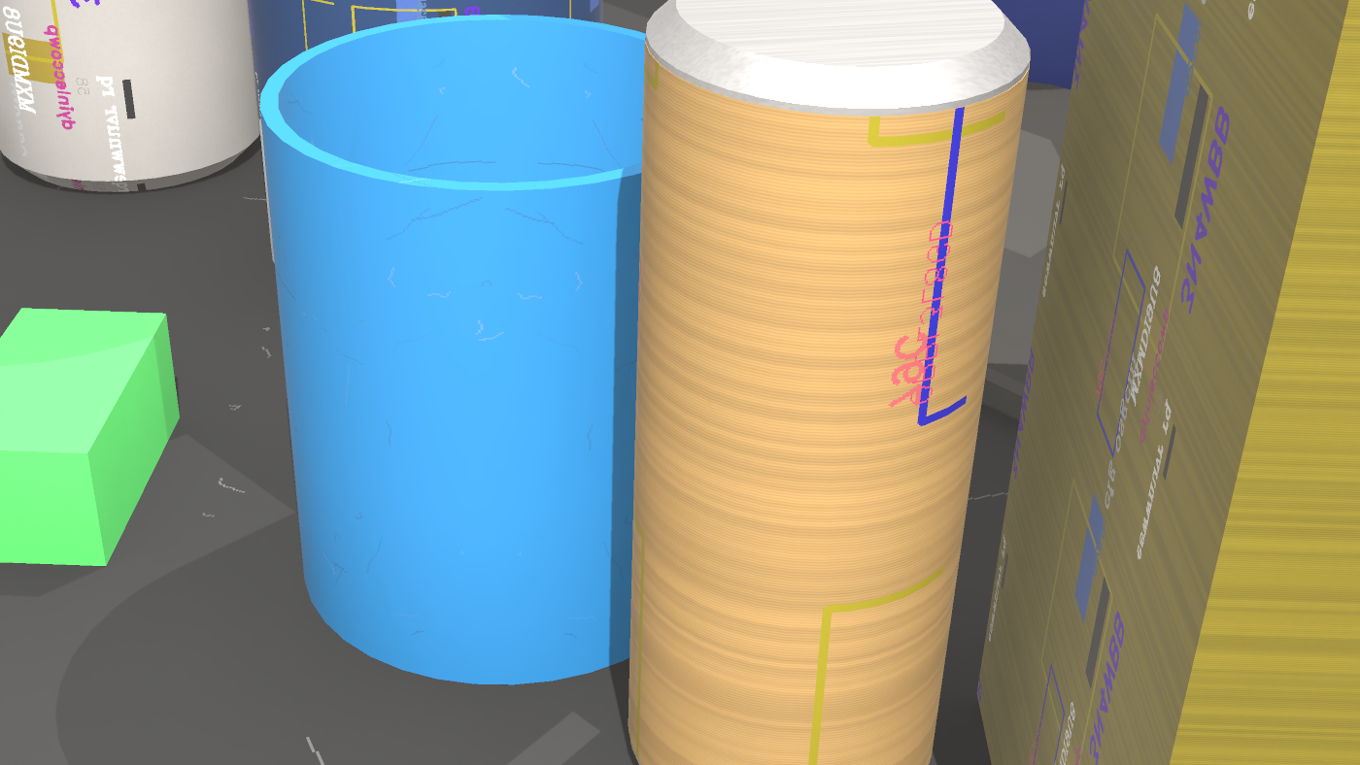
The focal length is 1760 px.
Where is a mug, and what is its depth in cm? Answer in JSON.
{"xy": [463, 337], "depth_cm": 28.4}
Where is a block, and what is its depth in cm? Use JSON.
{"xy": [80, 429], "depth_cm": 34.1}
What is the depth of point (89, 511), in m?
0.340
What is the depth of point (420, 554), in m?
0.308
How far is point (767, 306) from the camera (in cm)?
23.6
